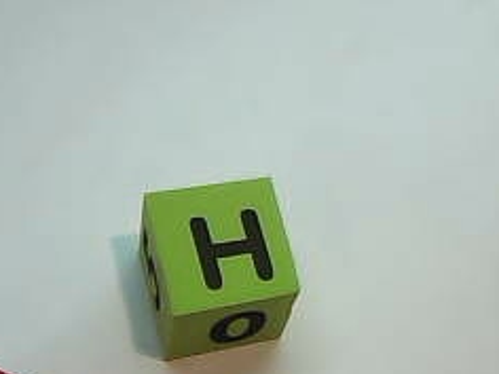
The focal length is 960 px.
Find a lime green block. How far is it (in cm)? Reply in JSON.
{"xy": [220, 273], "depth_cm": 35.8}
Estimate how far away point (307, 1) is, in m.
0.49
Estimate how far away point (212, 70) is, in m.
0.46
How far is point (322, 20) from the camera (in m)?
0.49
